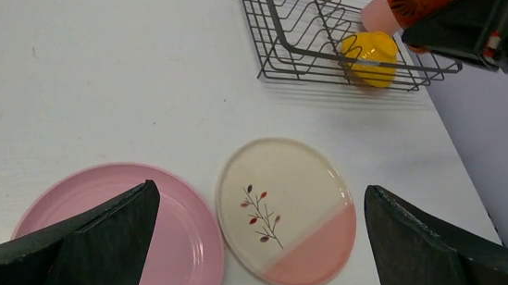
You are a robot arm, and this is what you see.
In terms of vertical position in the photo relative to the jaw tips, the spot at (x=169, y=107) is further up.
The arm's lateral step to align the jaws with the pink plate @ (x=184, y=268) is 9.4 centimeters left.
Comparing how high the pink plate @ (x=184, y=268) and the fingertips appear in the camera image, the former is lower.
